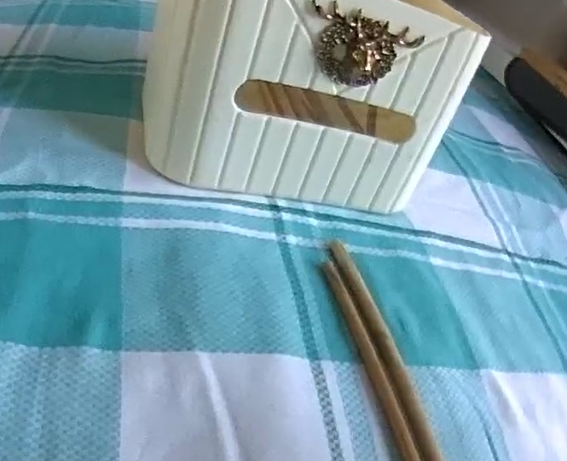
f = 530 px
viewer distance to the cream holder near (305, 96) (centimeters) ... 25.3
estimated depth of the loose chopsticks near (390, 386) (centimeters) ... 21.2
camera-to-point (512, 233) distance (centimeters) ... 36.3
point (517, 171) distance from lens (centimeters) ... 46.1
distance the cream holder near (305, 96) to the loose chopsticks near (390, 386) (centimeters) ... 13.9
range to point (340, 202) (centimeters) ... 30.0
